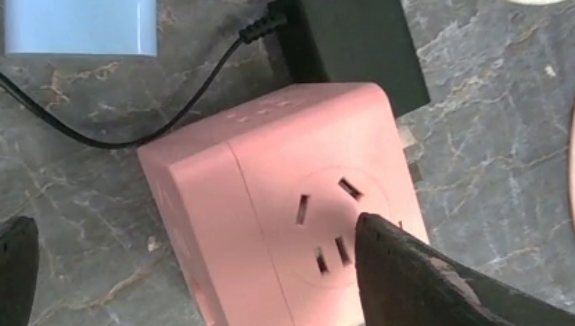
Is it the spot at column 75, row 311 or the spot at column 209, row 292 that's closer to the camera?
The spot at column 209, row 292.
Guess how far the spot at column 500, row 250 is from the lens. [meters]
0.251 m.
For my depth test, please say which of the spot at column 121, row 174 and the spot at column 524, row 46 is the farther object.
The spot at column 524, row 46.
camera to the spot at column 273, row 40 distance pls
[meters]
0.204 m.
How far is the spot at column 92, row 278 from where the picture was taken, in meters?
0.189 m.
